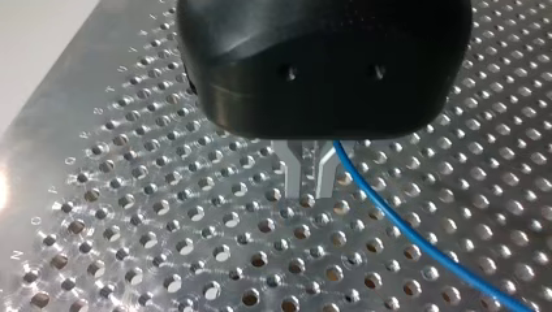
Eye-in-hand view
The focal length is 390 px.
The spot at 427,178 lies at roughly 24.2 centimetres from the camera.
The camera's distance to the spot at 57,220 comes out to 21.6 centimetres.
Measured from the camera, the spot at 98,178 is 23.1 centimetres away.
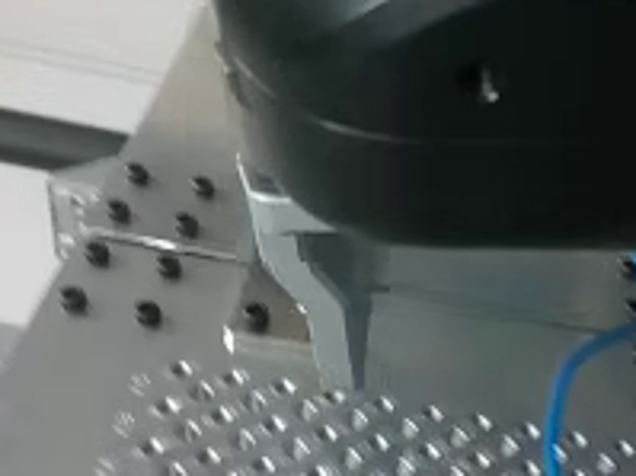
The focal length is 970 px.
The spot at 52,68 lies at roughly 60.1 centimetres from the camera.
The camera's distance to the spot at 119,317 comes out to 40.9 centimetres.
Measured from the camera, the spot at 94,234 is 44.7 centimetres away.
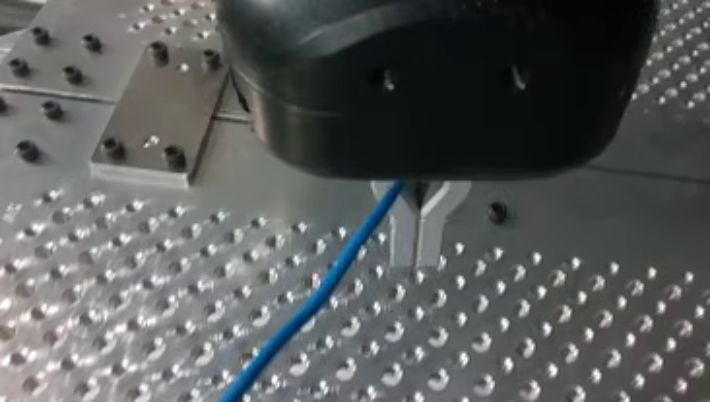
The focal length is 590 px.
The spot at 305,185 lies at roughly 31.0 centimetres from the camera.
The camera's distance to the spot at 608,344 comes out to 26.8 centimetres.
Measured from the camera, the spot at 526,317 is 27.3 centimetres away.
